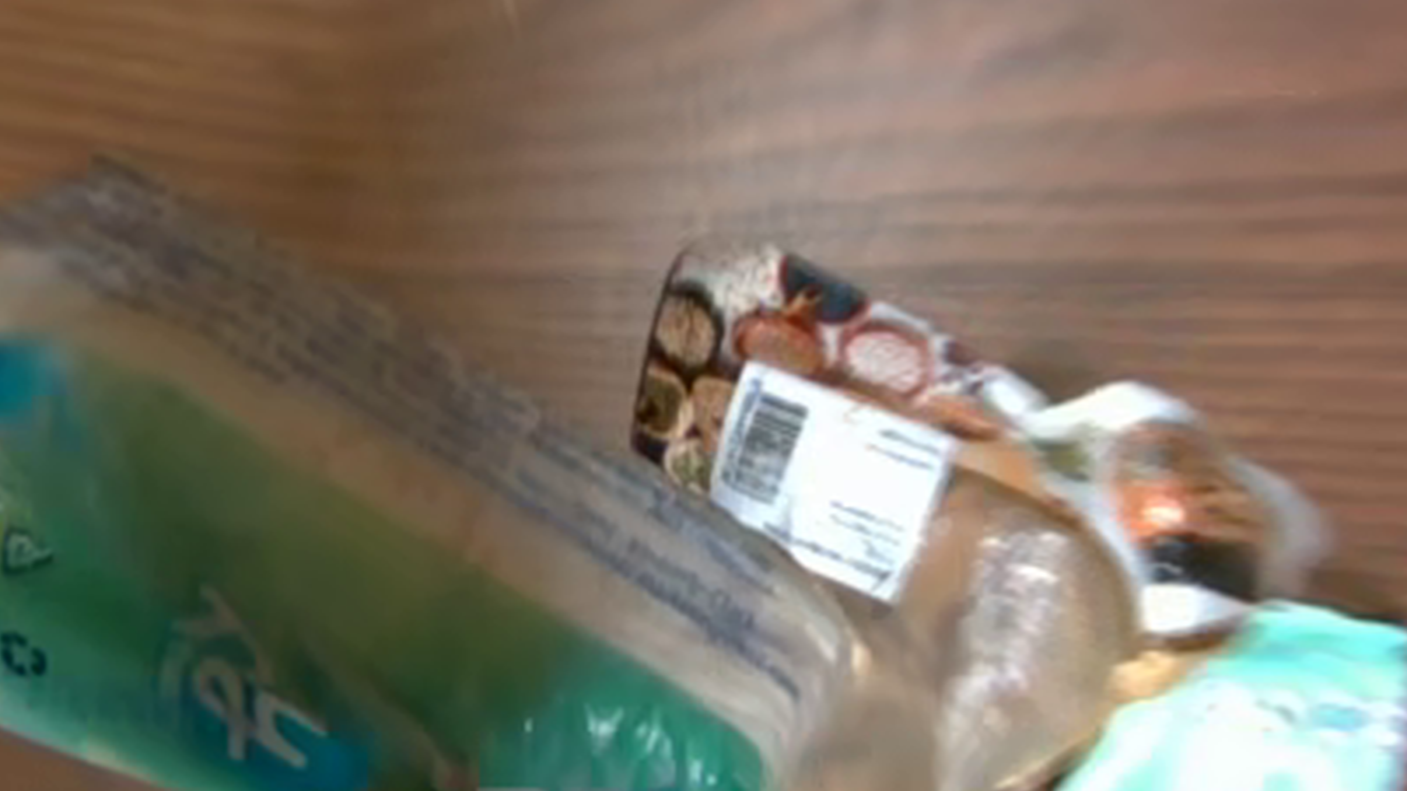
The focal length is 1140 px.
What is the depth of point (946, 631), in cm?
25.1
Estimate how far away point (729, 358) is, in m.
0.263
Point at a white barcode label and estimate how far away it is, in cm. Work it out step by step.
Pixel: (827, 467)
Edge pixels: (723, 442), (925, 520)
Apparent span = √((925 − 723)² + (520 − 442)²) = 217 px
Actual span ≈ 4.8 cm
Distance = focal length × actual span ÷ apparent span = 1140 × 4.8 ÷ 217 = 25.2 cm
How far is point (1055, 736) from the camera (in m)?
0.258
